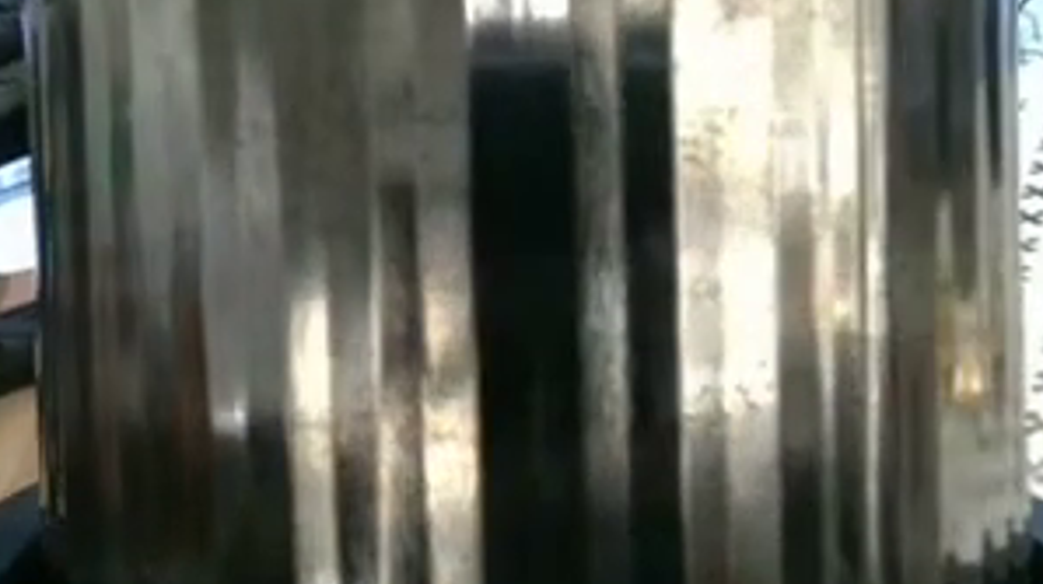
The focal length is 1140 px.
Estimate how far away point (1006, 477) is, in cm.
7.5
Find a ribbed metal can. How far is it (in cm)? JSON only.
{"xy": [530, 127], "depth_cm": 6.3}
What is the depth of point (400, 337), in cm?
6.4
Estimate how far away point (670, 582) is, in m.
0.06
